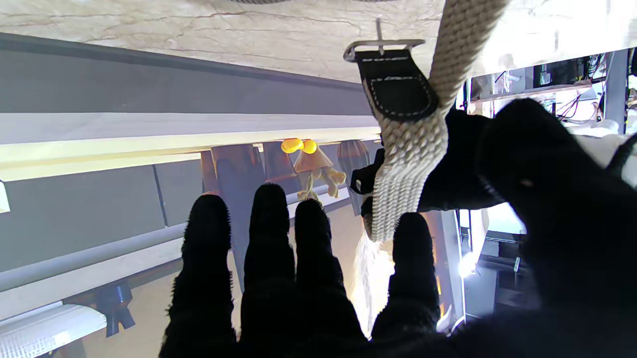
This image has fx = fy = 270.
the surface at x=106, y=44 distance from the surface at x=81, y=333 = 33.7 centimeters
direct distance the surface at x=231, y=125–the surface at x=106, y=192 = 19.9 centimeters
the surface at x=86, y=46 depth value = 32.2 centimeters
distance from the surface at x=15, y=342 to the surface at x=86, y=46 = 32.6 centimeters
farther target (the surface at x=81, y=333, the surface at x=231, y=125) = the surface at x=231, y=125
the surface at x=493, y=269 depth estimate = 419.8 centimeters
far object the surface at x=15, y=342 vs the surface at x=106, y=44 = the surface at x=106, y=44
